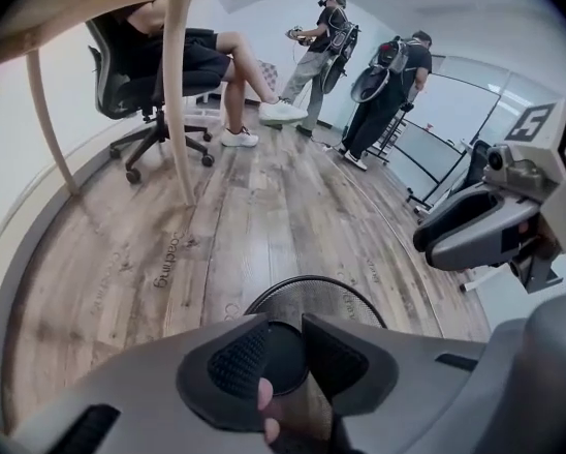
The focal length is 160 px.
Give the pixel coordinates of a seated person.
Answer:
(197, 57)

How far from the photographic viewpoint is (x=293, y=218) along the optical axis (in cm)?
68.8

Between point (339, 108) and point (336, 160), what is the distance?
2.11m

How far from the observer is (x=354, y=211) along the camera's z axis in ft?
2.98

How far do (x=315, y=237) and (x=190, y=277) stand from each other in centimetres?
48.6

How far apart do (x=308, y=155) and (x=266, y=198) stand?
827mm

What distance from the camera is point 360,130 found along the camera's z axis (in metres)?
1.38

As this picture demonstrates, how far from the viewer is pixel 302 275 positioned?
19.84 inches

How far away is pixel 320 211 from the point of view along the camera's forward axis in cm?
79.1

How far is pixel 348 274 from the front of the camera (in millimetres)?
565

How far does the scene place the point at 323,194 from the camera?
36.11 inches

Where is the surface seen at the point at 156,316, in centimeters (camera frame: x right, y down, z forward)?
(-31.9, 21.9, 29.1)

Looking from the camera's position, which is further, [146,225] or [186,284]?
[146,225]

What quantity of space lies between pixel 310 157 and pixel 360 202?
1.973 feet

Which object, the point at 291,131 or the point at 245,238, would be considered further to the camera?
the point at 291,131

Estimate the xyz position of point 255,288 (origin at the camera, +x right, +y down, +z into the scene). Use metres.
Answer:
(-0.081, 0.178, 0.432)

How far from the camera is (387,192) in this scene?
1423 mm
